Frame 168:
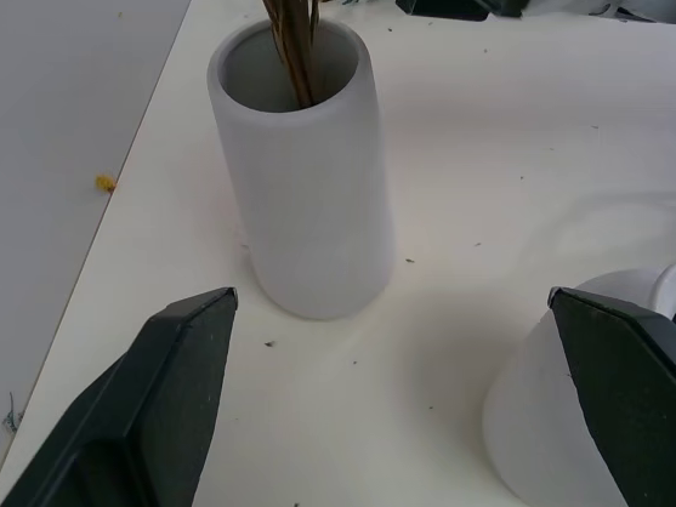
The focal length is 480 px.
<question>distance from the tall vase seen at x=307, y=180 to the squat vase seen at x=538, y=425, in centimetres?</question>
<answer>roughly 11.4 cm</answer>
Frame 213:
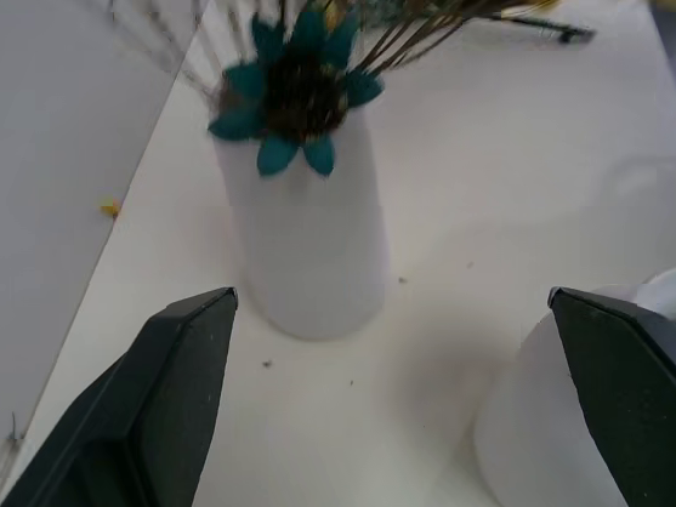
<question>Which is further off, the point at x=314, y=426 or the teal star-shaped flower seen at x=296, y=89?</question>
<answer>the point at x=314, y=426</answer>
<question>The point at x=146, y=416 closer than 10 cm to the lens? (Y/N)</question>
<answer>Y</answer>
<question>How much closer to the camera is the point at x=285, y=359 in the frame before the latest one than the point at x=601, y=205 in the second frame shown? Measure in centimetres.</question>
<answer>4.7 cm</answer>
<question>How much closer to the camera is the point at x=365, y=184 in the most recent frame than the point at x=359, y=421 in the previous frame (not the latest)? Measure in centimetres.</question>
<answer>3.9 cm</answer>
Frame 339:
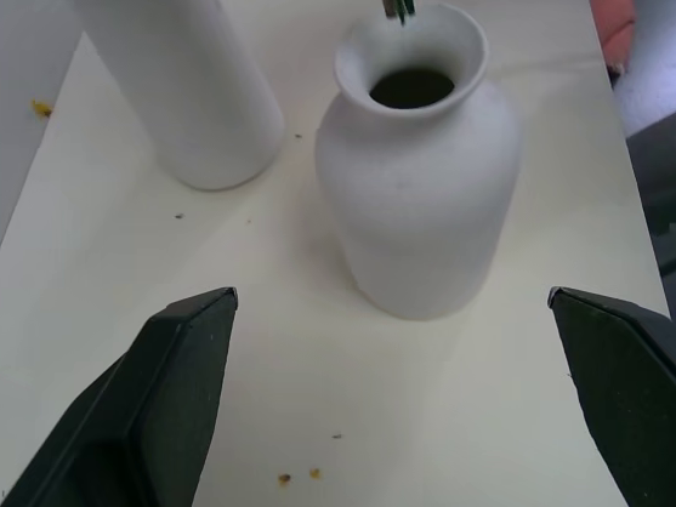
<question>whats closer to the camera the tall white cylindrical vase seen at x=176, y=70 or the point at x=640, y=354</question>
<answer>the point at x=640, y=354</answer>
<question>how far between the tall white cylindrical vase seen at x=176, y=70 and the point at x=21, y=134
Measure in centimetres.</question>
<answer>roughly 21.1 cm</answer>
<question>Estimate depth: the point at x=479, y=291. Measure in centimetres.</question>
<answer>roughly 24.5 cm</answer>
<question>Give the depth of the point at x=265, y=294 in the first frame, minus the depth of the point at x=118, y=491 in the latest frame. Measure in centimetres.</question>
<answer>21.9 cm</answer>
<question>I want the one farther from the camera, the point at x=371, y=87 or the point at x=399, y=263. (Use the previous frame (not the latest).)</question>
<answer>the point at x=399, y=263</answer>
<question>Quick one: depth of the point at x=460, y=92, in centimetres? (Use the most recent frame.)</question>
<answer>roughly 13.6 cm</answer>
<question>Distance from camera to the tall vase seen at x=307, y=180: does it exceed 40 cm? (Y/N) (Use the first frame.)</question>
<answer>N</answer>
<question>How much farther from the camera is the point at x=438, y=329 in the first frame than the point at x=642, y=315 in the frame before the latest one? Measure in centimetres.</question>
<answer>18.3 cm</answer>
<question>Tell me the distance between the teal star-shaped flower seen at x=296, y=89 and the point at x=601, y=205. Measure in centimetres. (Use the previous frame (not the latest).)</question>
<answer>roughly 24.1 cm</answer>
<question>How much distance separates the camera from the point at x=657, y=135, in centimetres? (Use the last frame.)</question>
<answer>roughly 42.7 cm</answer>
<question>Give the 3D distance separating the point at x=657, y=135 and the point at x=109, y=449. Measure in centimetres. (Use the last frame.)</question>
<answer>roughly 50.3 cm</answer>
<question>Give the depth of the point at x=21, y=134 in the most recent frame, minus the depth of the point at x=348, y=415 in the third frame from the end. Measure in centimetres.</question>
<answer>11.9 cm</answer>
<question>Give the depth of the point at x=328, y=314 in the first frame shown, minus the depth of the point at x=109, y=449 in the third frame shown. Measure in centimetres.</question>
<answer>19.8 cm</answer>
